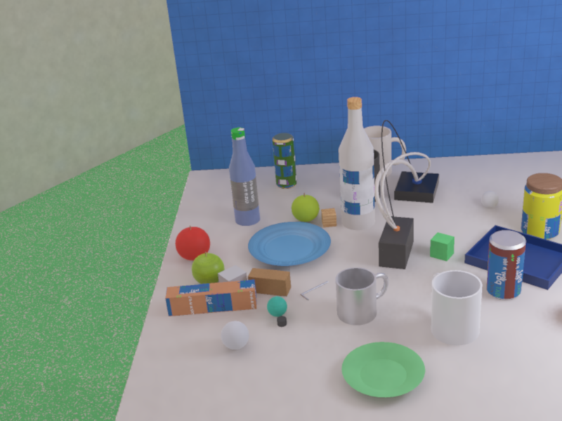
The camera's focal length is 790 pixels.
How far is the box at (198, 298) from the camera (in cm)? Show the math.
True size ≈ 17.5 cm
Endpoints: (166, 301), (255, 294)
Size in the image = √((255 - 166)² + (301 - 294)²) = 89 px
Depth = focal length · true size / size in the image = 790 · 17.5 / 89 = 155.3 cm
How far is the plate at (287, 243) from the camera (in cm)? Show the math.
True size ≈ 18.2 cm
Endpoints: (248, 243), (330, 243)
Size in the image = 330 - 248 = 82 px
Depth = focal length · true size / size in the image = 790 · 18.2 / 82 = 175.3 cm
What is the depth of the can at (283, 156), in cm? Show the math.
True size ≈ 13.9 cm
Endpoints: (282, 133), (286, 188)
Size in the image = √((286 - 282)² + (188 - 133)²) = 55 px
Depth = focal length · true size / size in the image = 790 · 13.9 / 55 = 199.7 cm
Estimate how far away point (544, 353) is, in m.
1.377
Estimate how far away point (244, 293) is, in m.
1.534
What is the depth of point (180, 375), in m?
1.401
